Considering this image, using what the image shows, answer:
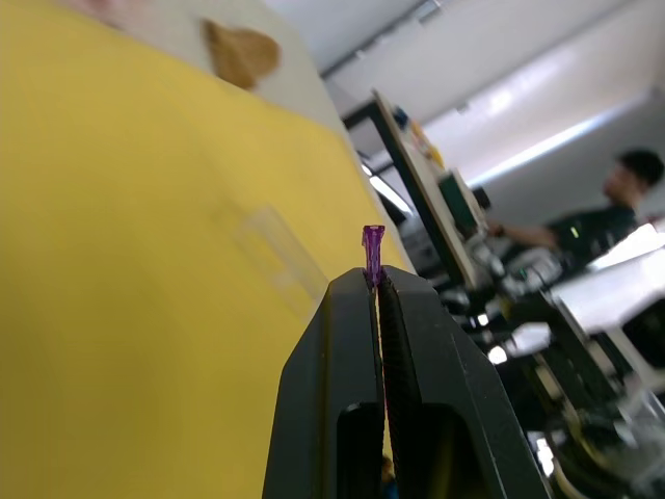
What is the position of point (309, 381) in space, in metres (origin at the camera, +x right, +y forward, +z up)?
(-0.004, 0.065, -0.020)

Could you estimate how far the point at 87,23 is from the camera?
0.29 m

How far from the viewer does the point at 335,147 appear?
27.91 inches

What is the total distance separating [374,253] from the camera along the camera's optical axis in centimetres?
9.5

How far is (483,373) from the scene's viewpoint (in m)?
0.06

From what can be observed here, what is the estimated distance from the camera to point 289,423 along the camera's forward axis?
0.198 ft

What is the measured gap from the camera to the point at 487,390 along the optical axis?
0.202ft

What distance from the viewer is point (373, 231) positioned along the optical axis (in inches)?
4.07

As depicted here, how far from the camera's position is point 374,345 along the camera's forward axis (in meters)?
0.07

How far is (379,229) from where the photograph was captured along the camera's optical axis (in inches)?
4.11
